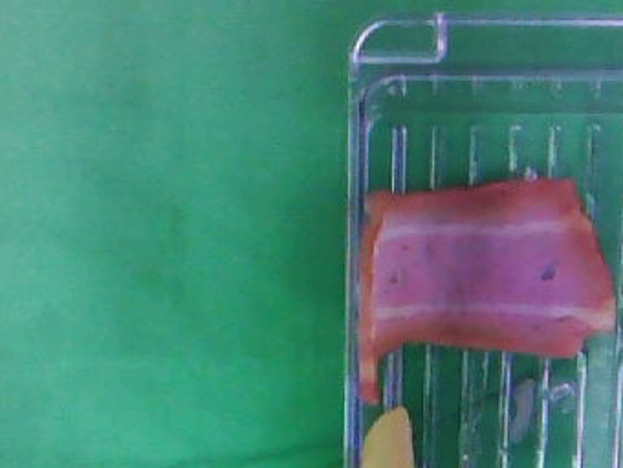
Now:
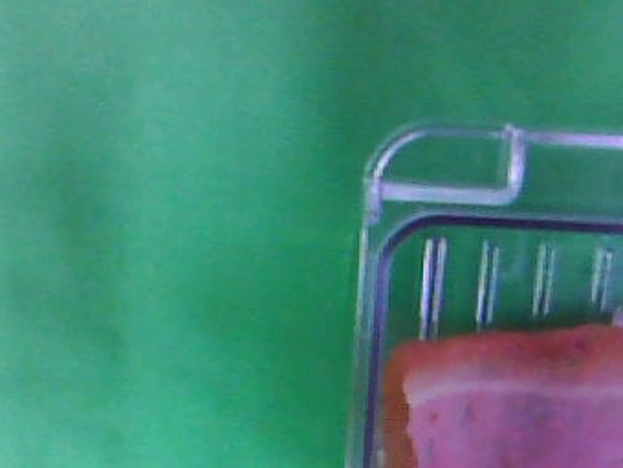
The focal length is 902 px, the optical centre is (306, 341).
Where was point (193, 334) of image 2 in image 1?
[232, 207]
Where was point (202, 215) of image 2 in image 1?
[235, 120]
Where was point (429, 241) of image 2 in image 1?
[394, 129]
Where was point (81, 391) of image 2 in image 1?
[154, 253]
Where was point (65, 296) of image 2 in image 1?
[141, 183]
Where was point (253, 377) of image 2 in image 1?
[276, 236]
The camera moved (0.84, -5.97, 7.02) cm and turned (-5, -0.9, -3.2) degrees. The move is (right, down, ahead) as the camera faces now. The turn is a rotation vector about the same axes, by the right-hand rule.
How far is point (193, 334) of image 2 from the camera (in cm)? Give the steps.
In image 1: (232, 207)
Lens distortion: small
With the camera's turn undone = (232, 207) rotated by (5, 0.9, 3.2) degrees = (255, 122)
Parallax in y = 122 − 334 = -212 px
Pixels from centre = 122 − 341 = -219 px
Depth = (focal length × move down − pixels from centre × move ahead) ÷ parallax = (902 × (-5.97) − (-219) × 7.02) ÷ (-212) = (-5384.94 − (-1537.38)) ÷ (-212) = -3847.56 ÷ (-212) = 18.1 cm
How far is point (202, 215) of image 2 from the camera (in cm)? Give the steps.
In image 1: (235, 120)
Lens distortion: small
With the camera's turn undone = (235, 120) rotated by (5, 0.9, 3.2) degrees = (263, 31)
Parallax in y = 31 − 215 = -184 px
Pixels from centre = 31 − 341 = -310 px
Depth = (focal length × move down − pixels from centre × move ahead) ÷ parallax = (902 × (-5.97) − (-310) × 7.02) ÷ (-184) = (-5384.94 − (-2176.2)) ÷ (-184) = -3208.74 ÷ (-184) = 17.4 cm
